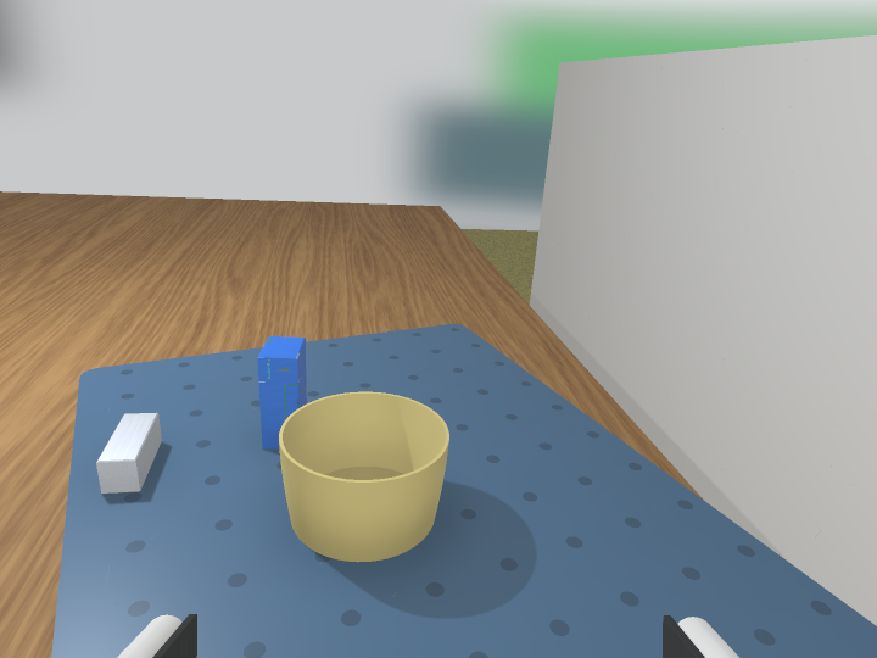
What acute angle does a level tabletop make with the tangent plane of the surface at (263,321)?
Approximately 0 deg
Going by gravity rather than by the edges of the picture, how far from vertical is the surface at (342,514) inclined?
Approximately 4 deg
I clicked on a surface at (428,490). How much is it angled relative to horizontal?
Approximately 86 deg
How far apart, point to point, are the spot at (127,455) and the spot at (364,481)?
Approximately 18 centimetres
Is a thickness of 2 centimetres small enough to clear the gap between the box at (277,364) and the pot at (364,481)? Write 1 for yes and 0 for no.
1
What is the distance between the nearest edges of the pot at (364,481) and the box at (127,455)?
Approximately 10 centimetres
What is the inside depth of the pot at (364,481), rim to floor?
Approximately 6 centimetres
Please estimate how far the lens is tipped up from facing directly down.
Approximately 68 deg
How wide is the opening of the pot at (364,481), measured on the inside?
Approximately 10 centimetres
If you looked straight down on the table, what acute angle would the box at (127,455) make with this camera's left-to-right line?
Approximately 79 deg
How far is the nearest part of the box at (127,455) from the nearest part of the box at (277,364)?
Approximately 8 centimetres
